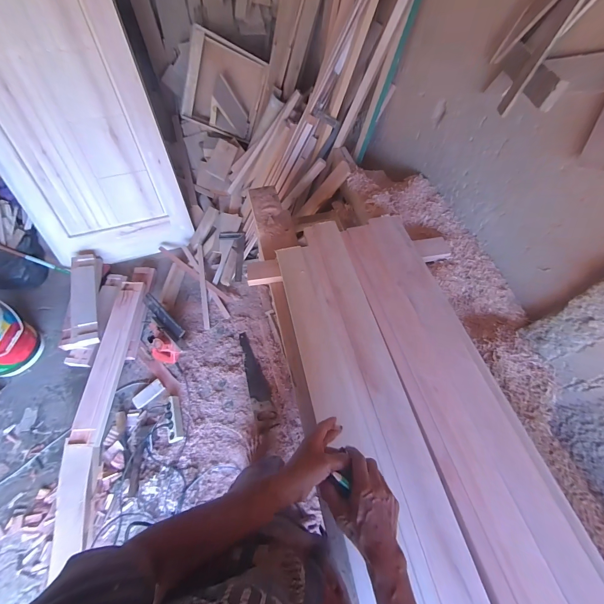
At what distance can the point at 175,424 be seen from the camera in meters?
1.266

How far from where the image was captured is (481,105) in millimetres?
834

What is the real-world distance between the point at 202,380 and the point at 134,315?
1.694 ft

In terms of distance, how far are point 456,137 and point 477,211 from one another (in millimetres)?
265

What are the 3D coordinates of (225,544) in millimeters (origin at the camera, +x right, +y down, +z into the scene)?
(-105, 333, 388)

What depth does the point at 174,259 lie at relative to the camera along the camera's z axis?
174.7cm

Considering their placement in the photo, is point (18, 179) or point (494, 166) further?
point (18, 179)

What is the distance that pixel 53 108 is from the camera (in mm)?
1355

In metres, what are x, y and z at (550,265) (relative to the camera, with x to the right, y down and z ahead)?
(0.646, -0.094, 0.736)

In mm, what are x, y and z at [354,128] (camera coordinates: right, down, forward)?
(292, -962, 1564)

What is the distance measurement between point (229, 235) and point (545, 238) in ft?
4.866

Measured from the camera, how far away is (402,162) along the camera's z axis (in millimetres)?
1245

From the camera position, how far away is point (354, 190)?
46.20 inches

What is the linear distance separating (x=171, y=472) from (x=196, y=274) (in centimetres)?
103.9

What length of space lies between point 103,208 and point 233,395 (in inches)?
50.03

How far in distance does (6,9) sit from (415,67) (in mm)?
1689

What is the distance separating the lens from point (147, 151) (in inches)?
60.07

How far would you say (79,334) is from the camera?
1.353 metres

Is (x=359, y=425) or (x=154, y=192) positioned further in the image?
(x=154, y=192)

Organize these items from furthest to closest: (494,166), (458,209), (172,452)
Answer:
(172,452) > (458,209) > (494,166)

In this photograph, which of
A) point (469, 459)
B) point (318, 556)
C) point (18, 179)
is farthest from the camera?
point (18, 179)

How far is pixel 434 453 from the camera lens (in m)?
0.621

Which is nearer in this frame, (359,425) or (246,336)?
(359,425)
